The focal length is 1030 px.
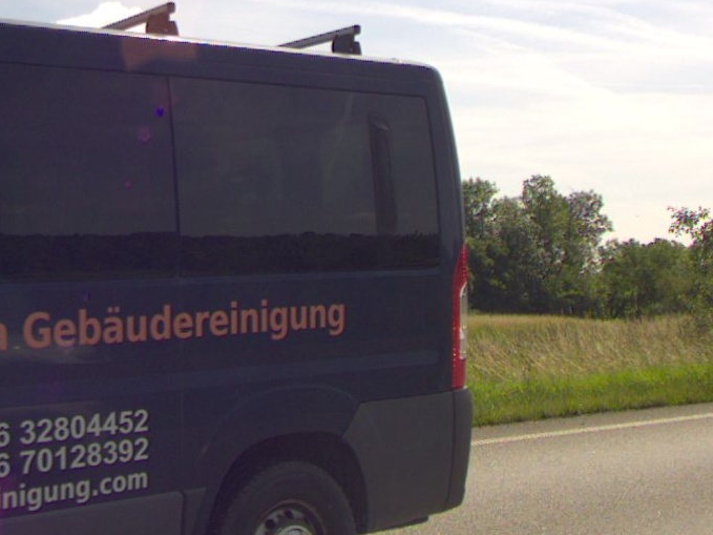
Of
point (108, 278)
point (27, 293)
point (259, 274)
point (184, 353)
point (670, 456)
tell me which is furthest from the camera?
point (670, 456)

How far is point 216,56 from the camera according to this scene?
12.0 feet

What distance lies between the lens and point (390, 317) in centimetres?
418

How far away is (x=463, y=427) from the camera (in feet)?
16.0

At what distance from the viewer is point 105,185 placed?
3.30 meters

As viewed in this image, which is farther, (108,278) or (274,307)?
(274,307)

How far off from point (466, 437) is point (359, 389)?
64cm

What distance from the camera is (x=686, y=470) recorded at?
24.7 ft

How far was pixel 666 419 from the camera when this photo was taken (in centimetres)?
975

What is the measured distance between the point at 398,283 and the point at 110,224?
130cm

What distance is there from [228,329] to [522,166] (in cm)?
171

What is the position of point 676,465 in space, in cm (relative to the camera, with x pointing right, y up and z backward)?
(202, -124, -754)

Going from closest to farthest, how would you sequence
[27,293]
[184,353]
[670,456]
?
[27,293] < [184,353] < [670,456]

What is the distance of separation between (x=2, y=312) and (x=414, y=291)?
1.74 m

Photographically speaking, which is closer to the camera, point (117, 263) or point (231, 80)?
point (117, 263)

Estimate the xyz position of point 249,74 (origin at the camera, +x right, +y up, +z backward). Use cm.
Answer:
(-38, 67, -374)

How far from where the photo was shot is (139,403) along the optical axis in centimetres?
336

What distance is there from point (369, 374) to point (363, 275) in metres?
0.36

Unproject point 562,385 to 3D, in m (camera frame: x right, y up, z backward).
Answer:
(0.86, -0.49, -4.89)

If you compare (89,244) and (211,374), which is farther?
(211,374)

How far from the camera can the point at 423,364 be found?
14.1ft

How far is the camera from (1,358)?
9.99 feet

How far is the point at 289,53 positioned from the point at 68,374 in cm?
208
